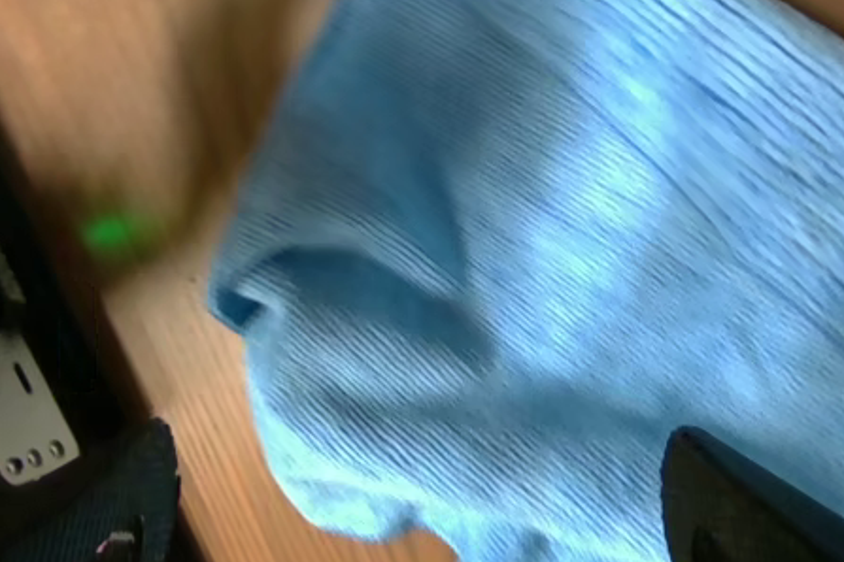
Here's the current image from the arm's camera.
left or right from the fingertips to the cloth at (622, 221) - right
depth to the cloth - 0.18 meters
